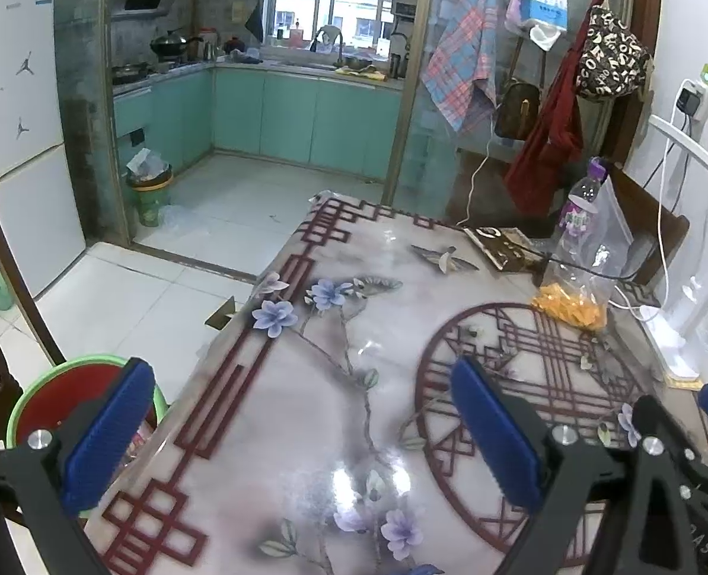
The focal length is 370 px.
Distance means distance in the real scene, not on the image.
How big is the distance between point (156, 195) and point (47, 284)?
0.77 metres

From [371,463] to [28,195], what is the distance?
164.9cm

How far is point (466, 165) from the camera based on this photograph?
117.8 centimetres

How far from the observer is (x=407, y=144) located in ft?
3.78

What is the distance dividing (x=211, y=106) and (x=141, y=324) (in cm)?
196.9

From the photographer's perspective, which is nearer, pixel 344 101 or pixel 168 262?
pixel 168 262

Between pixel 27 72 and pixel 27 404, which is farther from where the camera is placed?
pixel 27 72

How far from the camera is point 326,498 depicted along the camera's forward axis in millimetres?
308

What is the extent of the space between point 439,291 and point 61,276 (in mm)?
1752

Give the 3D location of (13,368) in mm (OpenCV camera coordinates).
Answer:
(-1323, 370, 947)

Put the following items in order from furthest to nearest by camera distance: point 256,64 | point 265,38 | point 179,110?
point 265,38 → point 256,64 → point 179,110

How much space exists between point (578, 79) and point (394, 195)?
2.502 ft

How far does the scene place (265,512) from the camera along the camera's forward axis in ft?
0.93

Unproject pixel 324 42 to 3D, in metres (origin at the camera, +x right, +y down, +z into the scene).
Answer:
(-0.182, -1.940, 2.435)

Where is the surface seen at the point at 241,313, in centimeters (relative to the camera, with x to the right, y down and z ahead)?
(-14.9, 3.7, 47.3)

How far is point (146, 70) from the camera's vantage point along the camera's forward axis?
158.7 centimetres

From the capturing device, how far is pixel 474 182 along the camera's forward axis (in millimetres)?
1156

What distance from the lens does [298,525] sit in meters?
0.28

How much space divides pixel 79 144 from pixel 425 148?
1.61 metres

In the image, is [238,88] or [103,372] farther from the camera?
[238,88]

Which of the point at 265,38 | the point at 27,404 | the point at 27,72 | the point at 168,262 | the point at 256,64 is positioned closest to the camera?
the point at 27,404

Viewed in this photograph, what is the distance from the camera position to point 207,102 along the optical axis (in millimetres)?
2361

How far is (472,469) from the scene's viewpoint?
0.35m
